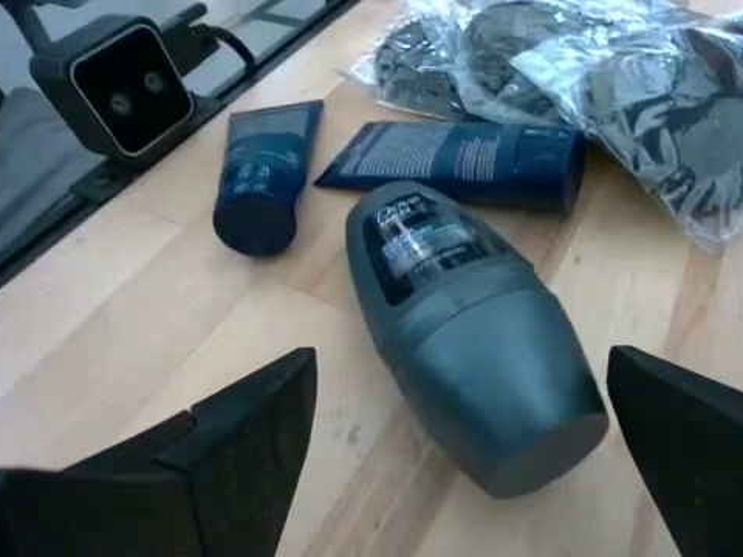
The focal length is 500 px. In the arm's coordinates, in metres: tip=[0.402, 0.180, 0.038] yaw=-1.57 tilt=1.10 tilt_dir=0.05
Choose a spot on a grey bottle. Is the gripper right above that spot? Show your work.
Grey bottle: at (455, 334)
Going straight down, the gripper lands at: (461, 366)
Gap right in the picture ≈ -0.001 m
Gap up in the picture ≈ 0.006 m
Picture right, in the arm's axes = (cos(yaw), sin(yaw)) = (cos(-1.57), sin(-1.57)) = (0.001, -1.000)
Picture up, in the arm's axes = (-sin(yaw), cos(yaw)) = (1.000, 0.001)
Move = gap right · picture right + gap up · picture up = -0.001 · (0.001, -1.000) + 0.006 · (1.000, 0.001) = (0.006, 0.001) m
Target = tip + move = (0.402, 0.180) + (0.006, 0.001) = (0.408, 0.181) m
Distance to move = √(0.006² + 0.001²) = 0.006 m
Lined up (within 0.02 m)? 0.006 < 0.02, so yes
